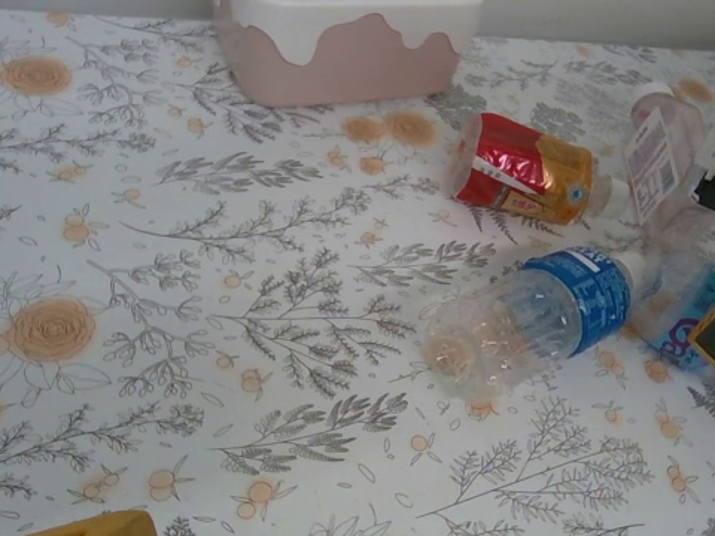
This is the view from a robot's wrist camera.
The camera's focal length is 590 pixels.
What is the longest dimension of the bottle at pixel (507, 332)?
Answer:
6.3 inches.
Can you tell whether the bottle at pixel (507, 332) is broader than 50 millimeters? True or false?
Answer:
True.
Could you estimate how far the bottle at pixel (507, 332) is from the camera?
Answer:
13.7 inches.
